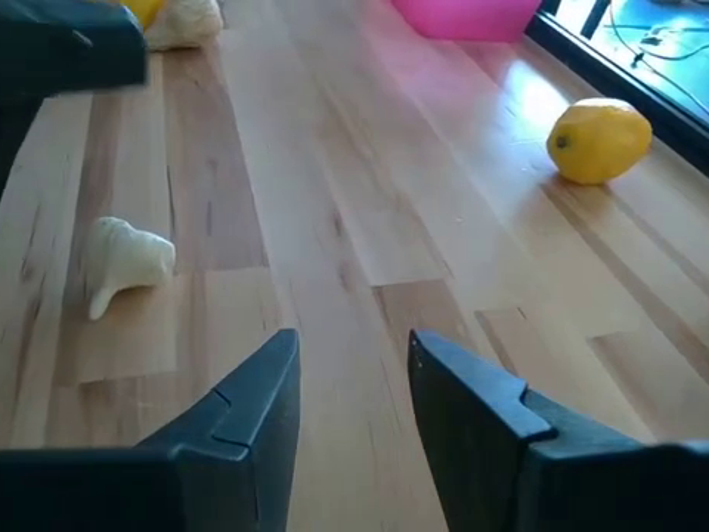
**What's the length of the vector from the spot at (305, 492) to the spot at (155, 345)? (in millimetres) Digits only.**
80

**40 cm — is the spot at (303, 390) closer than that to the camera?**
Yes.

